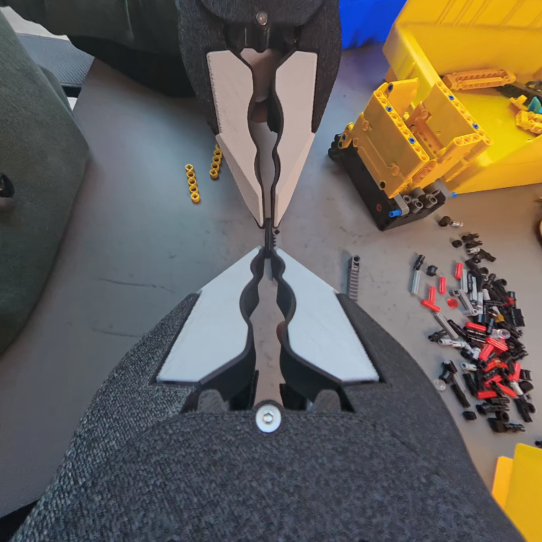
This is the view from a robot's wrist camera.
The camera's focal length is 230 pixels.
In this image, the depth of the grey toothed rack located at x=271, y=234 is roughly 16.4 cm.
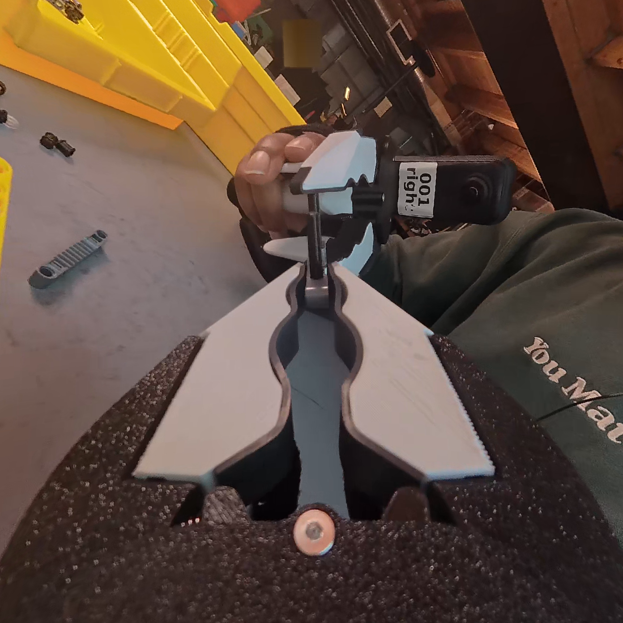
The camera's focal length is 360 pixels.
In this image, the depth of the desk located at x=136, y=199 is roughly 26.4 cm.
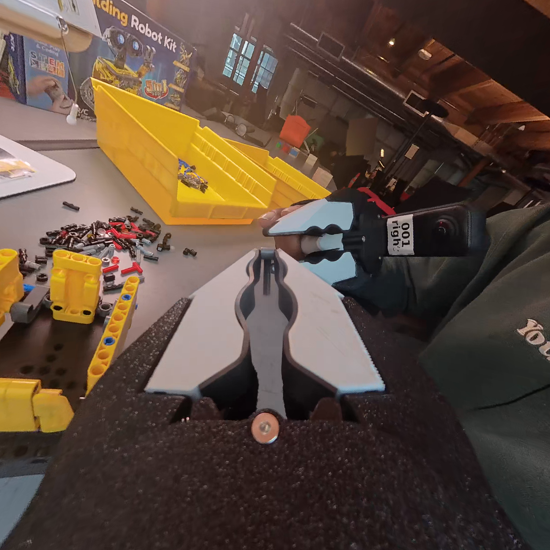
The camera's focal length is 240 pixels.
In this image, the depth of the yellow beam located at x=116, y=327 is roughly 13.2 cm.
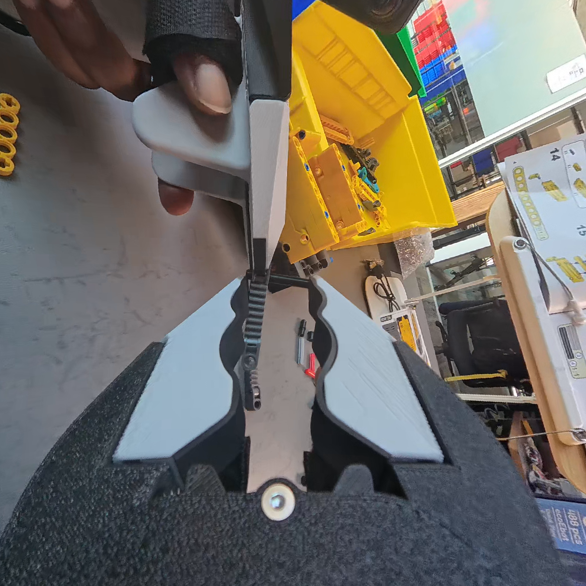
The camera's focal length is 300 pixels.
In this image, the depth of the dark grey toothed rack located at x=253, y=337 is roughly 14.0 cm.
